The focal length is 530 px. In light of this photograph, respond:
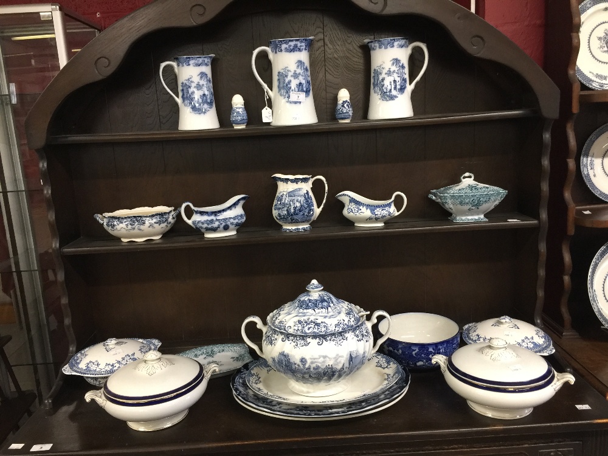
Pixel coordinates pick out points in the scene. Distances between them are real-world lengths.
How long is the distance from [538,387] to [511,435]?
5.2 inches

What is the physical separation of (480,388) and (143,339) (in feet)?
3.06

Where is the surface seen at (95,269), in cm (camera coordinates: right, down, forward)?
(-65, 13, 165)

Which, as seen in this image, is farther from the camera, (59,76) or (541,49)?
(541,49)

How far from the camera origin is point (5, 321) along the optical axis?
1894 millimetres

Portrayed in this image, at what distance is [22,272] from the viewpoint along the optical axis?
185 cm

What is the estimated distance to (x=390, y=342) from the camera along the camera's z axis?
1.47m

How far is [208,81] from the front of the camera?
4.80 feet

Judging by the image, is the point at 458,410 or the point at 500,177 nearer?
the point at 458,410

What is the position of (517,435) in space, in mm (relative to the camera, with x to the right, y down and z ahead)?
(496, 482, 1234)

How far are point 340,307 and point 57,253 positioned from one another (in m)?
0.78

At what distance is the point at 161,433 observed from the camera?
1262 millimetres

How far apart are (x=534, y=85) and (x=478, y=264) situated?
576 mm

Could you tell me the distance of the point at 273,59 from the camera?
1.44 meters

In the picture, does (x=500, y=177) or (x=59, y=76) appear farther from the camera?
(x=500, y=177)

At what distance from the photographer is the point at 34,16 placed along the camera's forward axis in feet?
5.24

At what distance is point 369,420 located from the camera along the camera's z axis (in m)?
1.26

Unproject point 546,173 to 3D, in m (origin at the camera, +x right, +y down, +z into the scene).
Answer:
(0.66, -0.15, 1.45)

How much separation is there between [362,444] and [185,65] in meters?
1.06

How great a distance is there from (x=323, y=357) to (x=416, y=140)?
74 centimetres

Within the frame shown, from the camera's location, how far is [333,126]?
1.41 metres
